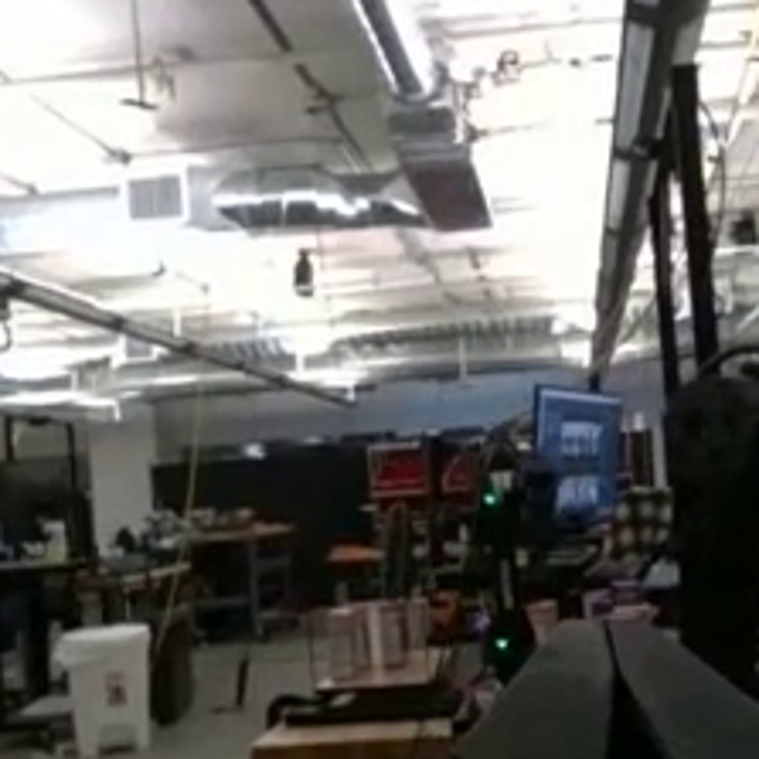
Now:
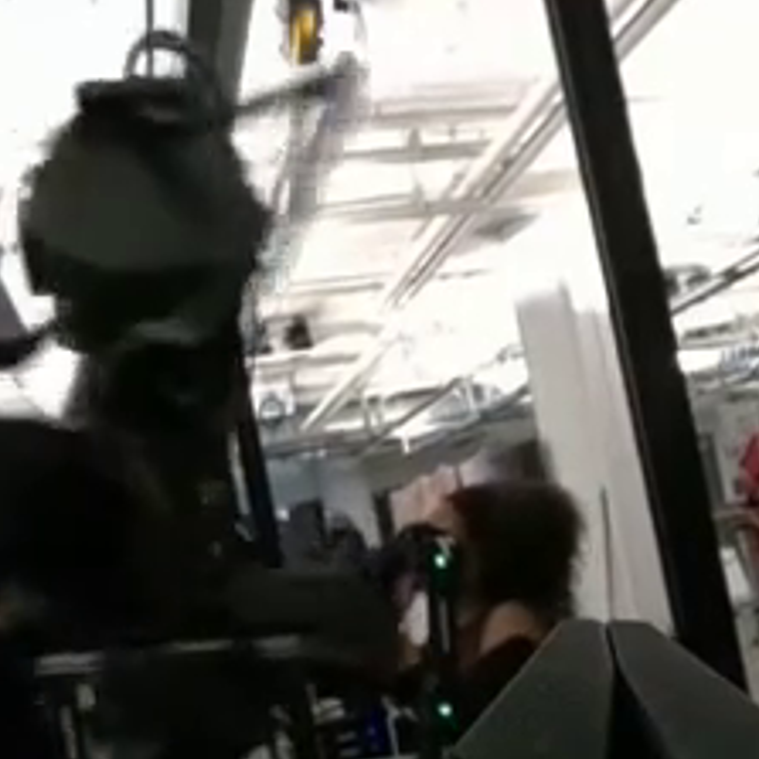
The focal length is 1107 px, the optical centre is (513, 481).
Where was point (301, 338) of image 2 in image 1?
[747, 234]
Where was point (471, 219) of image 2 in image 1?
out of view
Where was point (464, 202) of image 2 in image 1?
out of view
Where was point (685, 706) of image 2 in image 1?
on the gripper
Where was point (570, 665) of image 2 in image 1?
on the gripper
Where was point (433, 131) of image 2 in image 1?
out of view
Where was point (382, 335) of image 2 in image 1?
out of view
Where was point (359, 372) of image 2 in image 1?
out of view
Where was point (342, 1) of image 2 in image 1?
out of view
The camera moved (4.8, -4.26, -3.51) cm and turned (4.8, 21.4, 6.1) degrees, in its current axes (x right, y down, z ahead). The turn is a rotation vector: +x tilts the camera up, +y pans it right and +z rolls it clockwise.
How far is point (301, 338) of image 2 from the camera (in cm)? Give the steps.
In image 1: (747, 234)
Lens distortion: small
Without the rotation = (747, 234) rotated by (-4.8, -21.4, -6.1) degrees = (306, 331)
Shift in y = 331 − 338 = -7 px, too small to triangulate
Depth by eye ≈ 547.2 cm
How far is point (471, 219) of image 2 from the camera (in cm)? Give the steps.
In image 1: out of view, so can't triangulate
Depth by eye ≈ 502.1 cm
